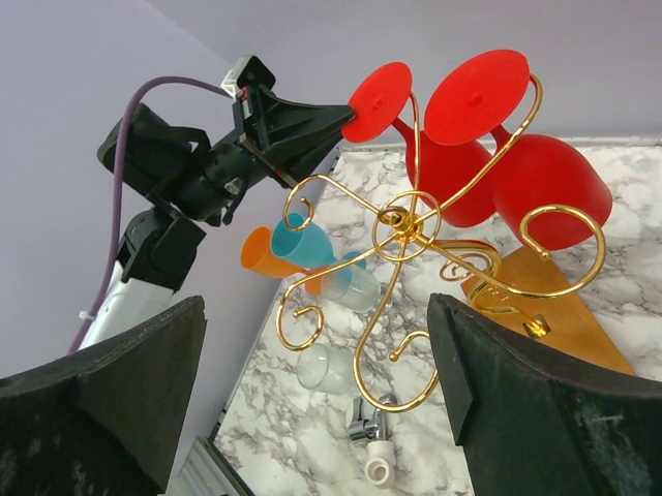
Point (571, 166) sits 12 in from the camera.
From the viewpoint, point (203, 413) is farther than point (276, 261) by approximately 8 in.
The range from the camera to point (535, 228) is 13 in.
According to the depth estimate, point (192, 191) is 16 in from the camera.
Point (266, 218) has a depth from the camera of 36 in.
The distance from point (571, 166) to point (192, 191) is 13 in.
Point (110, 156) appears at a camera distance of 14 in.
